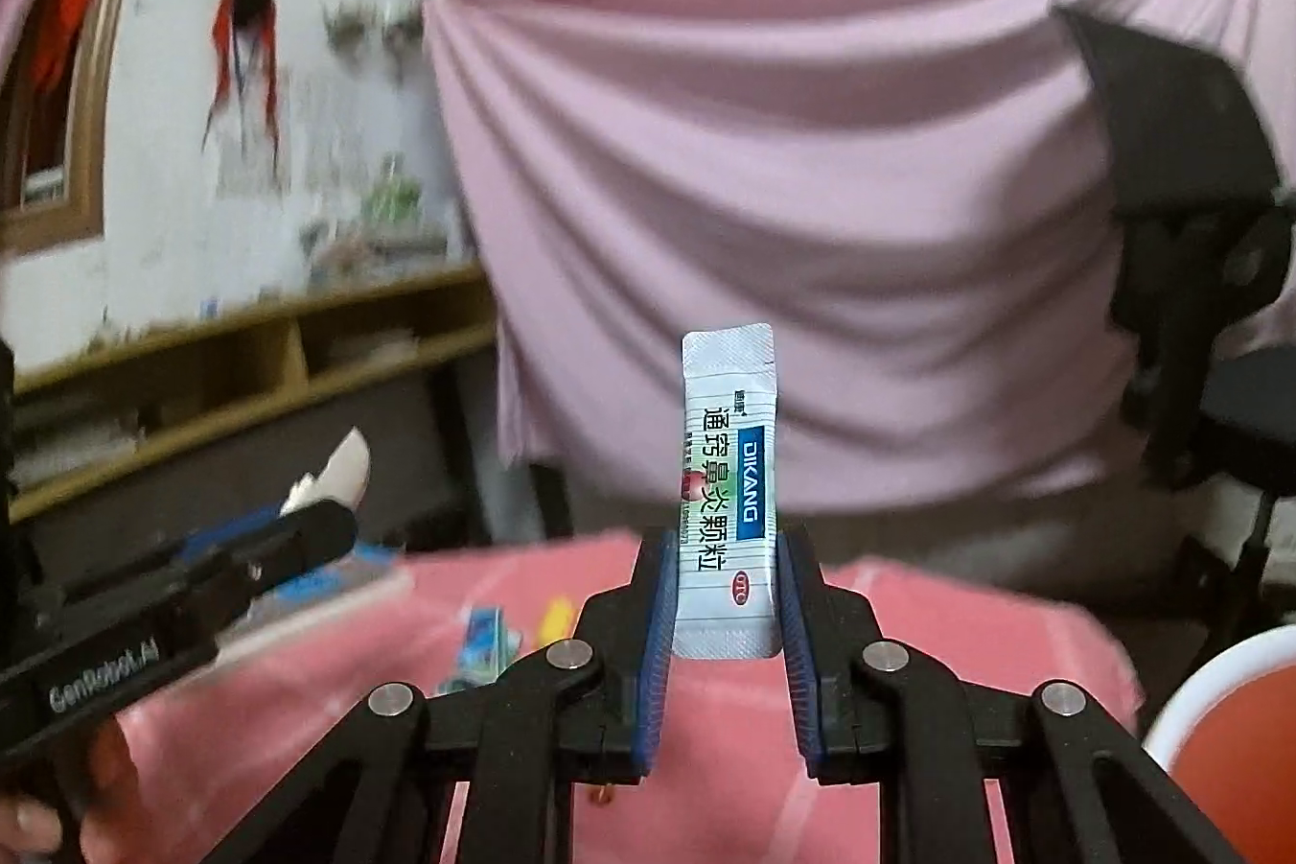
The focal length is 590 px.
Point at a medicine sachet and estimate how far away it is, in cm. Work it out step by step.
Location: (729, 494)
Endpoints: (680, 493), (776, 491)
Size in the image = sqrt((776 - 680)^2 + (493 - 491)^2) = 96 px
Physical size ≈ 2.1 cm
Depth = focal length * physical size / size in the image = 590 * 2.1 / 96 = 12.9 cm
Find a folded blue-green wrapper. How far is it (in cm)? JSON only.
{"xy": [477, 647], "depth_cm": 24.3}
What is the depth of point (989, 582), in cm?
102.0
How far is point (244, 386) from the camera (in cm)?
76.2
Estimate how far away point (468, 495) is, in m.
1.412
